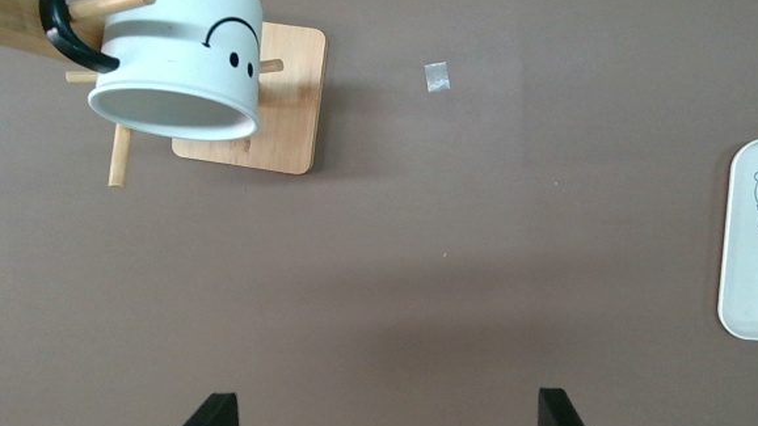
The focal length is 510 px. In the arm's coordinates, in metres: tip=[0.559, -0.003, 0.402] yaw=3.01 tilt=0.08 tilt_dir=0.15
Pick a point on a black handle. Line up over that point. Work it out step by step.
Black handle: pixel (54, 8)
Spot straight below the gripper: (442, 225)
Error right in the picture: about -0.174 m
Error up in the picture: about 0.155 m
Picture right, in the arm's axes = (cos(yaw), sin(yaw)) = (cos(3.01), sin(3.01)) = (-0.991, 0.131)
Picture up, in the arm's axes = (-sin(yaw), cos(yaw)) = (-0.131, -0.991)
Move = error right * picture right + error up * picture up = -0.174 * (-0.991, 0.131) + 0.155 * (-0.131, -0.991) = (0.152, -0.176) m
Goal = tip + move = (0.559, -0.003) + (0.152, -0.176) = (0.711, -0.179) m
Distance to move = sqrt(0.152^2 + (-0.176)^2) = 0.233 m
Already lined up (within 0.02 m)? 0.233 >= 0.02, so no
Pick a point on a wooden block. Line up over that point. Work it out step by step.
Wooden block: pixel (281, 146)
Spot straight below the gripper: (442, 225)
Error right in the picture: about -0.178 m
Error up in the picture: about 0.092 m
Picture right, in the arm's axes = (cos(yaw), sin(yaw)) = (cos(3.01), sin(3.01)) = (-0.991, 0.131)
Picture up, in the arm's axes = (-sin(yaw), cos(yaw)) = (-0.131, -0.991)
Move = error right * picture right + error up * picture up = -0.178 * (-0.991, 0.131) + 0.092 * (-0.131, -0.991) = (0.164, -0.114) m
Goal = tip + move = (0.559, -0.003) + (0.164, -0.114) = (0.723, -0.117) m
Distance to move = sqrt(0.164^2 + (-0.114)^2) = 0.200 m
Already lined up (within 0.02 m)? 0.200 >= 0.02, so no
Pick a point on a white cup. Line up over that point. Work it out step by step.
White cup: pixel (176, 63)
Spot straight below the gripper: (442, 225)
Error right in the picture: about -0.130 m
Error up in the picture: about 0.131 m
Picture right, in the arm's axes = (cos(yaw), sin(yaw)) = (cos(3.01), sin(3.01)) = (-0.991, 0.131)
Picture up, in the arm's axes = (-sin(yaw), cos(yaw)) = (-0.131, -0.991)
Move = error right * picture right + error up * picture up = -0.130 * (-0.991, 0.131) + 0.131 * (-0.131, -0.991) = (0.112, -0.147) m
Goal = tip + move = (0.559, -0.003) + (0.112, -0.147) = (0.671, -0.150) m
Distance to move = sqrt(0.112^2 + (-0.147)^2) = 0.185 m
Already lined up (within 0.02 m)? 0.185 >= 0.02, so no
